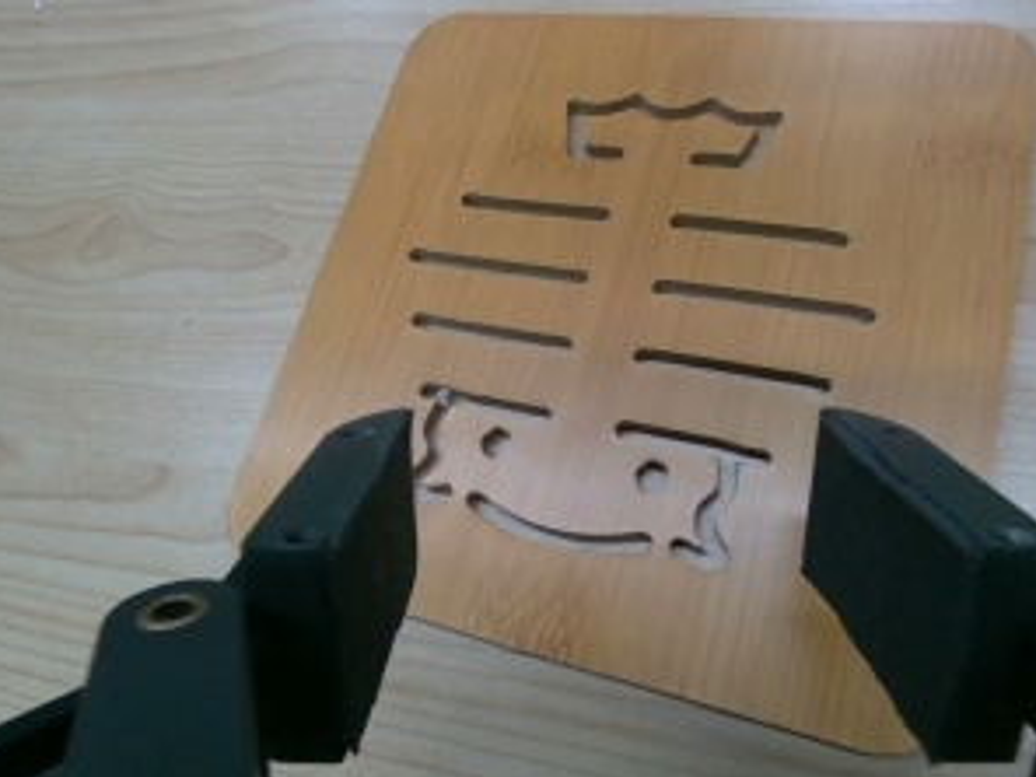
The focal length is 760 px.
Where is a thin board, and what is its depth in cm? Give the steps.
Location: (680, 239)
Edge pixels: (337, 227), (995, 408)
Size in the image = sqrt((995 - 337)**2 + (408 - 227)**2) = 682 px
Physical size ~ 14.2 cm
Depth = focal length * physical size / size in the image = 760 * 14.2 / 682 = 15.8 cm
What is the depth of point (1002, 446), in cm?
12.9
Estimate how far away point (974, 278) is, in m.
0.138
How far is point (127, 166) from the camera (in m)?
0.207
